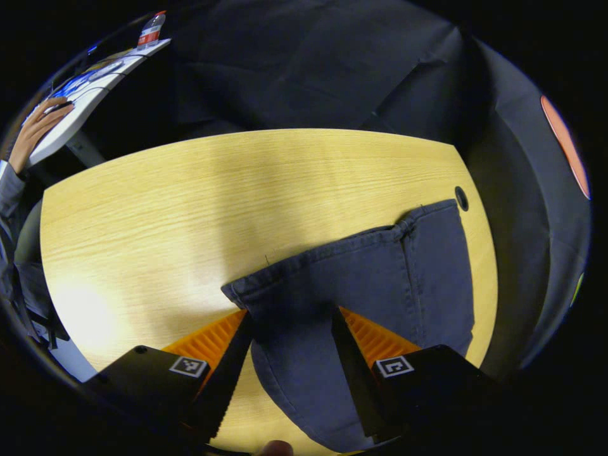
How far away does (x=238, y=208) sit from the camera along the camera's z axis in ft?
0.525

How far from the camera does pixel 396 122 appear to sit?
0.494 m

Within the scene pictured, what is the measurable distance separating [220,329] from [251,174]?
14.3 cm

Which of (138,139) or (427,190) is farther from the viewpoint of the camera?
(138,139)

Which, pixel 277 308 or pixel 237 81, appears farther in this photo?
pixel 237 81

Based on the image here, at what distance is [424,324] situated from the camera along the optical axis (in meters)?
0.194

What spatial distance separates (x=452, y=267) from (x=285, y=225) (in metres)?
0.251

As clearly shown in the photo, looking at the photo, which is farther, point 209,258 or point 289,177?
point 289,177

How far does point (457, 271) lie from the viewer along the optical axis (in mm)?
242

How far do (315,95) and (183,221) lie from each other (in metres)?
0.562

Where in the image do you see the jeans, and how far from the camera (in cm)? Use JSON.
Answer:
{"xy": [375, 279], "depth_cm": 18.1}

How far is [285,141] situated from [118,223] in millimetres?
184

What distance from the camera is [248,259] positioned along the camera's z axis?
0.501ft

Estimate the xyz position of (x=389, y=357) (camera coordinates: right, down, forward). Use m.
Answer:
(0.043, 0.072, 0.076)

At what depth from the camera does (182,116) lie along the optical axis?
1.966 ft

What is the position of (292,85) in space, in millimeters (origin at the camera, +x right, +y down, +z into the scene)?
(-25, -469, 455)

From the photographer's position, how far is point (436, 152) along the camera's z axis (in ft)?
1.053

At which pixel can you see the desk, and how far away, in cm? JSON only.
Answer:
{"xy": [180, 202], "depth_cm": 14.3}

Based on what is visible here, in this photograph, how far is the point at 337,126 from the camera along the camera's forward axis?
1.836 feet

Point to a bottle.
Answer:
[149,33]
